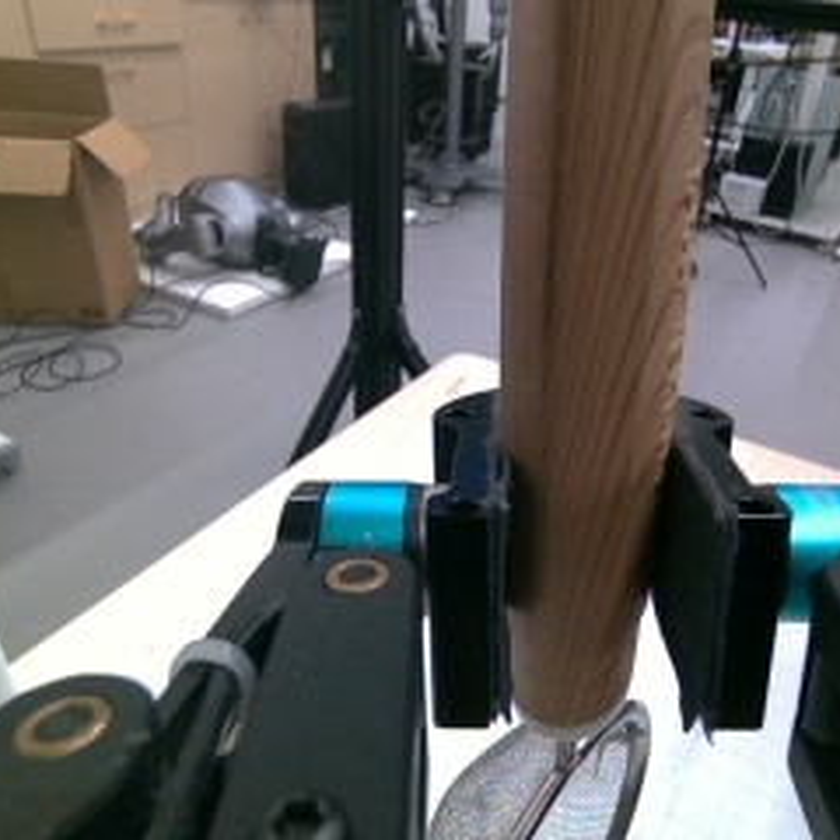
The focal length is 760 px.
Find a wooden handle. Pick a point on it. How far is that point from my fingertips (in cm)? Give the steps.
Where the fingertips would meet: pixel (571, 461), depth ≈ 11.2 cm
Wooden handle: pixel (607, 99), depth ≈ 7.4 cm
Forward = object depth − fingertip depth = 7.4 − 11.2 = -3.8 cm
Right of the fingertips ≈ 0.0 cm
Down from the fingertips ≈ -3.8 cm
Straight-line distance = √(forward² + right² + down²) = √((-3.8)² + 0.0² + (-3.8)²) = 5.4 cm
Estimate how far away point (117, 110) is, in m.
2.546
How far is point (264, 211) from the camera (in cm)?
249.5
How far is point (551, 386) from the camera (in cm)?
8.5
